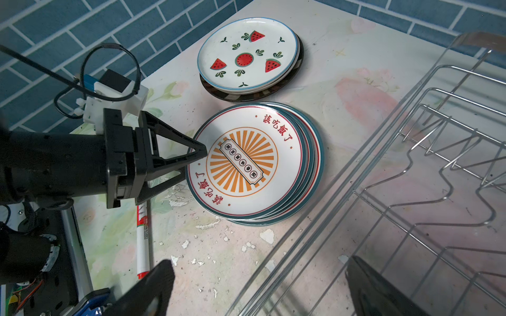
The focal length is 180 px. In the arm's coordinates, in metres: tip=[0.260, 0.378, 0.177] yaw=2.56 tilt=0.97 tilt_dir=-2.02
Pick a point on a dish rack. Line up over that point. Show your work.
Dish rack: at (408, 210)
Going straight down, the gripper lands at: (277, 266)
Gap right in the image ≈ 0.177 m
Gap up in the image ≈ 0.062 m
Image right, in the arm's axes = (cos(yaw), sin(yaw)) = (cos(2.56), sin(2.56)) = (-0.836, 0.549)
Image up, in the arm's axes = (-sin(yaw), cos(yaw)) = (-0.549, -0.836)
Move = gap right × image right + gap up × image up = 0.177 × (-0.836, 0.549) + 0.062 × (-0.549, -0.836) = (-0.182, 0.045) m
New position = tip + move = (0.260, 0.378) + (-0.182, 0.045) = (0.078, 0.423) m
Distance to move = √((-0.182)² + 0.045²) = 0.187 m
Already lined up (within 0.02 m)? 0.187 ≥ 0.02, so no
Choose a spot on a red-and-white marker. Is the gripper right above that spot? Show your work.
Red-and-white marker: at (143, 242)
Going straight down, the gripper lands at: (277, 266)
Gap right in the image ≈ -0.204 m
Gap up in the image ≈ 0.032 m
Image right, in the arm's axes = (cos(yaw), sin(yaw)) = (cos(2.56), sin(2.56)) = (-0.836, 0.549)
Image up, in the arm's axes = (-sin(yaw), cos(yaw)) = (-0.549, -0.836)
Move = gap right × image right + gap up × image up = -0.204 × (-0.836, 0.549) + 0.032 × (-0.549, -0.836) = (0.153, -0.139) m
New position = tip + move = (0.260, 0.378) + (0.153, -0.139) = (0.413, 0.239) m
Distance to move = √(0.153² + (-0.139)²) = 0.207 m
Lined up (within 0.02 m)? 0.207 ≥ 0.02, so no
